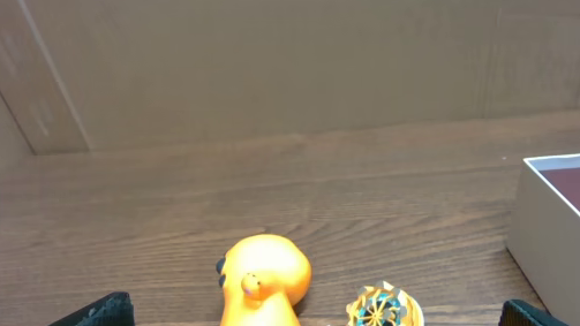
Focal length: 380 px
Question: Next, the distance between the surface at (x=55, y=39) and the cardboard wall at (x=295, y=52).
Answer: 35.7 cm

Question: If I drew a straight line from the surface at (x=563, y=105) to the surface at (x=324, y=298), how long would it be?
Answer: 51.7 cm

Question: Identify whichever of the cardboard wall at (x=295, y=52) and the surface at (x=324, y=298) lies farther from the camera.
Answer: the cardboard wall at (x=295, y=52)

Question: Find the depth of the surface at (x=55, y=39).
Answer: 58.8 cm

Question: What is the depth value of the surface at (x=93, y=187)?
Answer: 55.0 cm

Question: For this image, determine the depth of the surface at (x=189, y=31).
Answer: 55.8 cm

